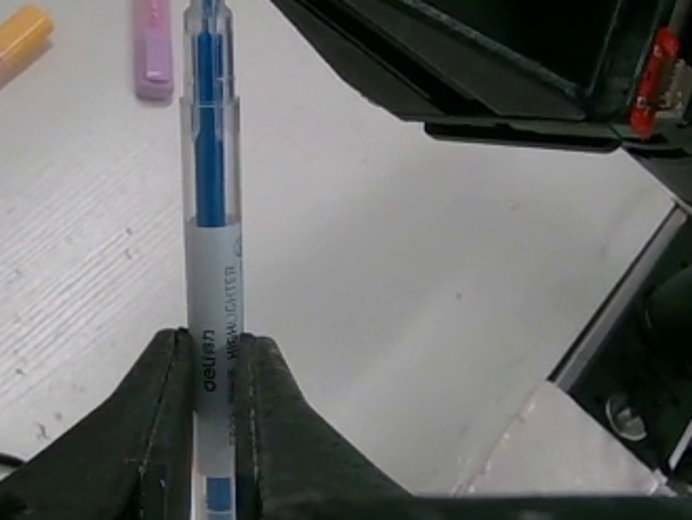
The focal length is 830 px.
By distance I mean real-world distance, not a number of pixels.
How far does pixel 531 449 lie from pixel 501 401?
0.106ft

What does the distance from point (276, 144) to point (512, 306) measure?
0.184m

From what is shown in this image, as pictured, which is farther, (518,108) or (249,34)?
(249,34)

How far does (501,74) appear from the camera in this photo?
0.149m

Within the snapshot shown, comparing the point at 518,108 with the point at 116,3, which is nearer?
the point at 518,108

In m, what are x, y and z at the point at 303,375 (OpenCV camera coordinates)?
(-0.025, 0.065, 0.467)

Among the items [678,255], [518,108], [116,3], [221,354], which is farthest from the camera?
[678,255]

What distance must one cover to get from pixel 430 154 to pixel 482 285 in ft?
0.328

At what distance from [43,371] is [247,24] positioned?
0.289 m

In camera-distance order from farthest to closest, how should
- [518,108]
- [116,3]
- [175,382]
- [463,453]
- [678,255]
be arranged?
[678,255] > [116,3] > [463,453] > [518,108] > [175,382]

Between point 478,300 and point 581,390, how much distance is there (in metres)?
0.082

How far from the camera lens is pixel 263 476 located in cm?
8.1

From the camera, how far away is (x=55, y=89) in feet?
1.621

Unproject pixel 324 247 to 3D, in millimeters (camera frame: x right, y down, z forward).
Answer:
(-14, -8, 512)

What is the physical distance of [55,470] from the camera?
0.269ft

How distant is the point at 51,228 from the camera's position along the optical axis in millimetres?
452

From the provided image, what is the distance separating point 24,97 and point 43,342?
160 mm

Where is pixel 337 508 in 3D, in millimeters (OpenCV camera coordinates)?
(0, 10, 34)

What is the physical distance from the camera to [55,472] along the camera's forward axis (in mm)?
81

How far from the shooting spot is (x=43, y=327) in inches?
16.70

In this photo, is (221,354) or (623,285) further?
(623,285)

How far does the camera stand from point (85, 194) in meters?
0.469

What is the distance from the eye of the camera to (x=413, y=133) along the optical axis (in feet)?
1.902
